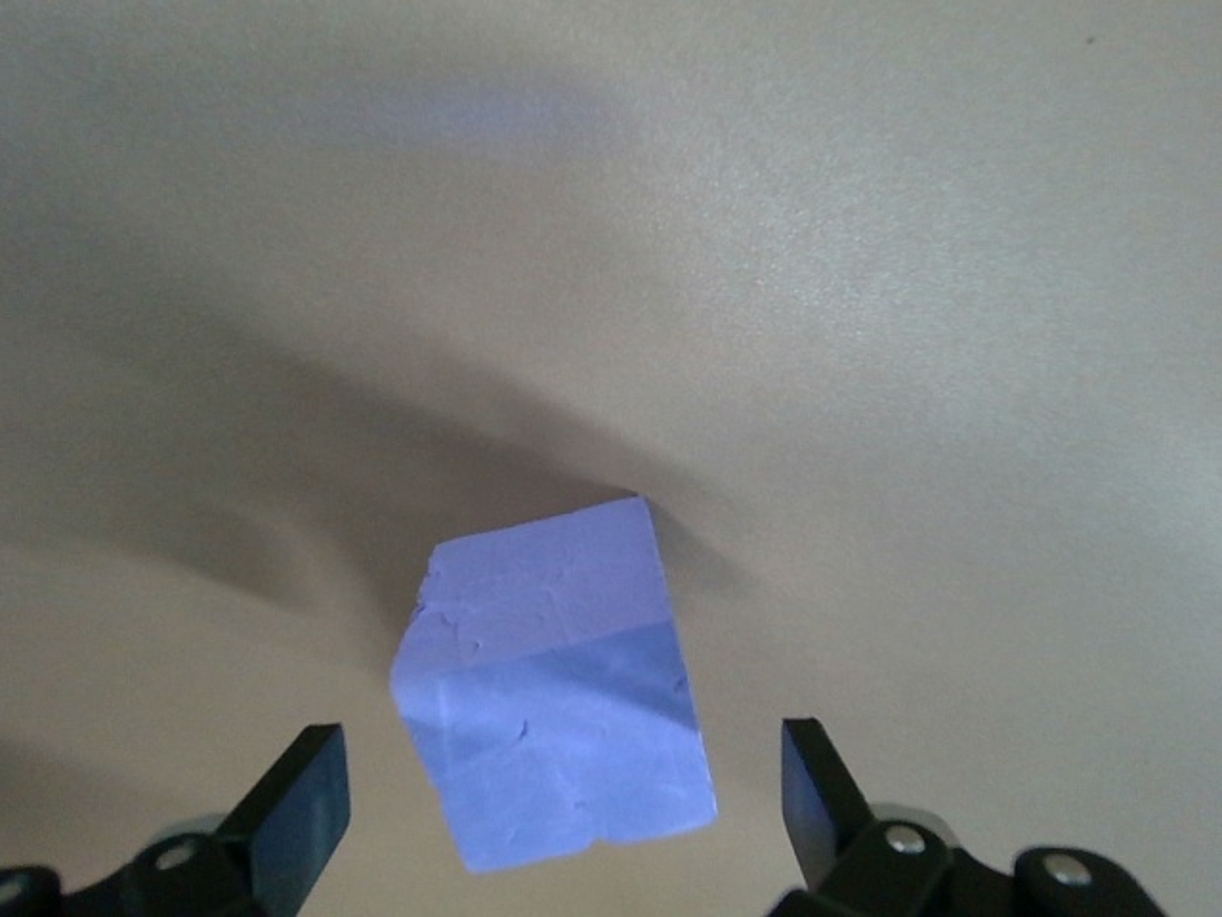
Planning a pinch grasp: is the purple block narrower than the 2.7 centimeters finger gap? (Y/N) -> N.
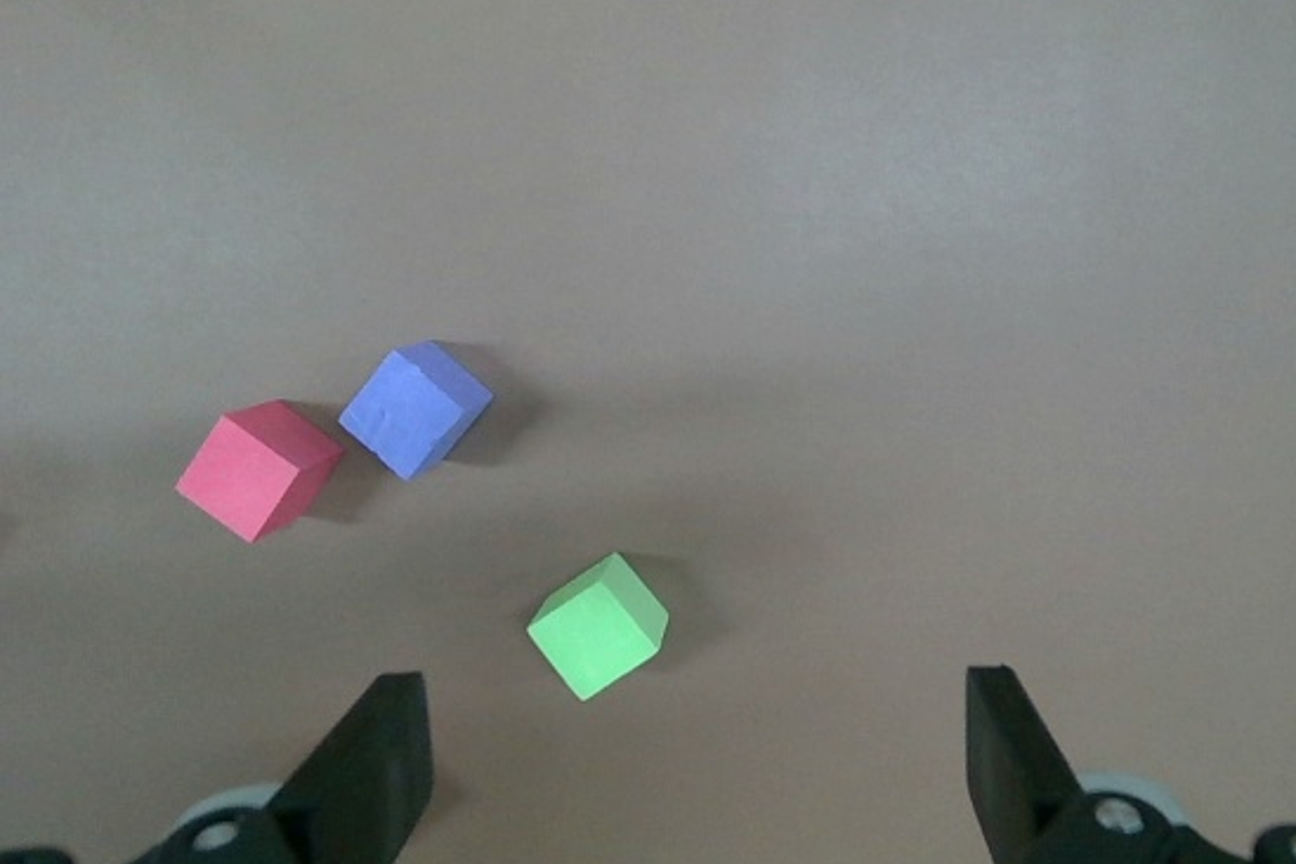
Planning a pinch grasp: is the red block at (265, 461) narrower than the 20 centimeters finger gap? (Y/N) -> Y.
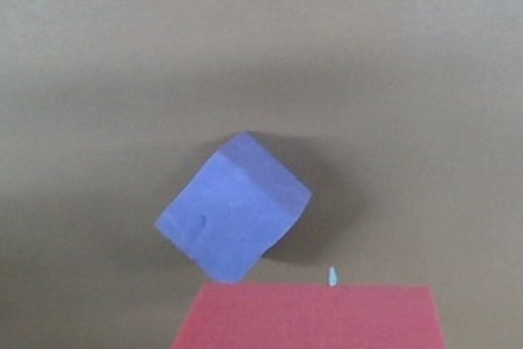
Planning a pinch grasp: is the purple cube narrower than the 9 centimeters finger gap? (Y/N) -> Y.
